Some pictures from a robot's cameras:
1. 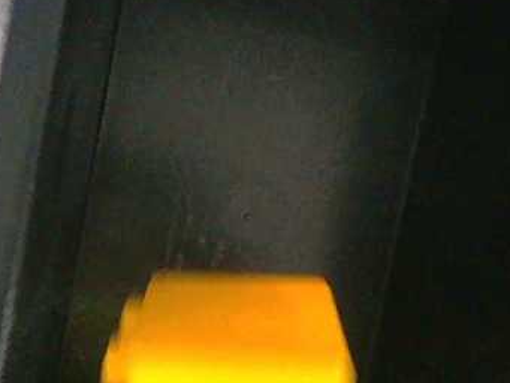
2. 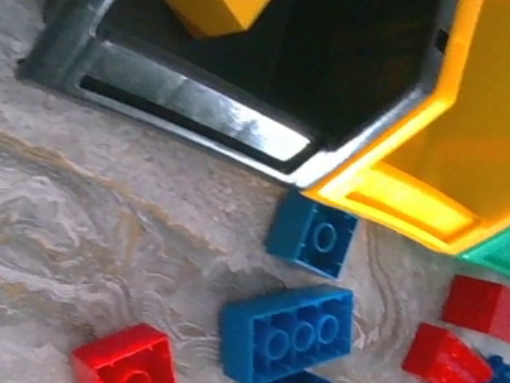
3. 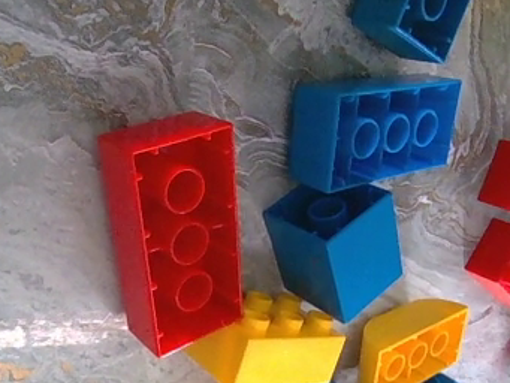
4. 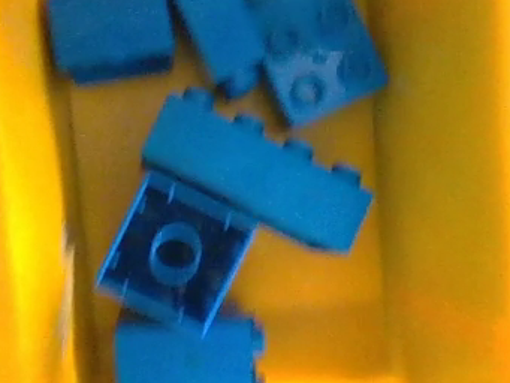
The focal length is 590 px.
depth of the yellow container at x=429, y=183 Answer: As far as I can tell, the yellow container at x=429, y=183 is 6.4 inches from the camera.
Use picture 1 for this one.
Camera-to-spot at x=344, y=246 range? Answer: Seen from the camera, the spot at x=344, y=246 lies at a depth of 7.4 inches.
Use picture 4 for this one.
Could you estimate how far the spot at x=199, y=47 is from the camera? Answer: From where the picture was taken, the spot at x=199, y=47 is about 6.4 inches away.
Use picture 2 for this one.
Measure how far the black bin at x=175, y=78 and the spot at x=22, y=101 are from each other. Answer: The vector from the black bin at x=175, y=78 to the spot at x=22, y=101 has a length of 2.1 inches.
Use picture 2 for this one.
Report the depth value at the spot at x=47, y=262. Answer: Along the camera's viewing axis, the spot at x=47, y=262 is 8.0 inches out.
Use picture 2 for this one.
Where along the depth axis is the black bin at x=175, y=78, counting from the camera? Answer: The black bin at x=175, y=78 lies at roughly 7.3 inches from the camera.
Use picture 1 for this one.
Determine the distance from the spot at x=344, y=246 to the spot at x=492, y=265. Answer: The actual distance between the spot at x=344, y=246 and the spot at x=492, y=265 is close to 2.2 inches.
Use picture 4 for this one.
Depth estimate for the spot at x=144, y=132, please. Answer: Measured from the camera, the spot at x=144, y=132 is 7.4 inches away.
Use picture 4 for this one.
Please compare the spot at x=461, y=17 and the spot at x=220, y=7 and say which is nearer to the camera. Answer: In the comparison between the spot at x=461, y=17 and the spot at x=220, y=7, the closer to the camera is the spot at x=461, y=17.
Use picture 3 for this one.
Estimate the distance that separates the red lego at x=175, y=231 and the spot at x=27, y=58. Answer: Going straight from the red lego at x=175, y=231 to the spot at x=27, y=58 covers 2.3 inches.
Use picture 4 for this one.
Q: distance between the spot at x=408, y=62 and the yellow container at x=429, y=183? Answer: The spot at x=408, y=62 and the yellow container at x=429, y=183 sit about 1.4 inches from each other.
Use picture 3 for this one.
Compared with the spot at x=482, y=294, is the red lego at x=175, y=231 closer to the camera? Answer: yes
